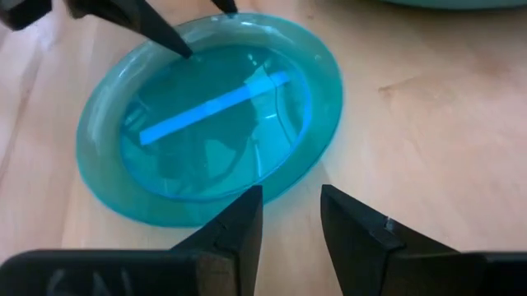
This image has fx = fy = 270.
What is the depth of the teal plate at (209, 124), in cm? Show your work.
Actual size ~ 15.9 cm
Opposite edges: (78, 164), (339, 71)
Size in pixels = sqrt((339 - 78)**2 + (164 - 71)**2) = 277 px
Distance = focal length * actual size / size in pixels = 270 * 15.9 / 277 = 15.5 cm
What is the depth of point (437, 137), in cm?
13.0
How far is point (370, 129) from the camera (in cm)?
13.8
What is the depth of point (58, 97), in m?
0.194
